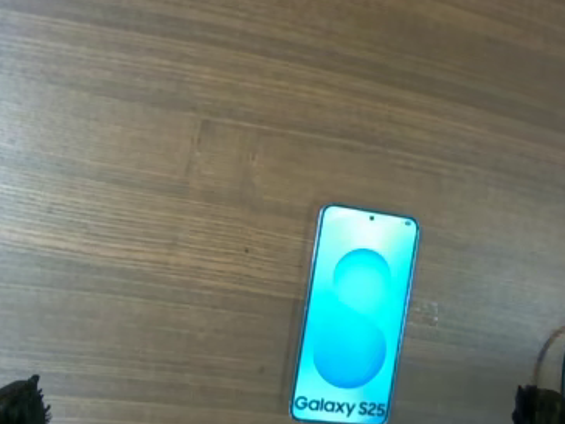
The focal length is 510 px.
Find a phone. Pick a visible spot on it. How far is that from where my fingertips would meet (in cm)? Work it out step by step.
Where the fingertips would meet: pixel (285, 412), depth ≈ 9.5 cm
Phone: pixel (367, 239), depth ≈ 33.9 cm
Ahead = object depth - fingertip depth = 33.9 - 9.5 = 24.4 cm
Right of the fingertips ≈ 5.3 cm
Down from the fingertips ≈ -3.0 cm
Distance = √(ahead² + right² + down²) = √(24.4² + 5.3² + (-3.0)²) = 25.1 cm
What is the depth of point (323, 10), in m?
0.337
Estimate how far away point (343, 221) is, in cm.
33.5
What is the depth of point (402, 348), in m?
0.357
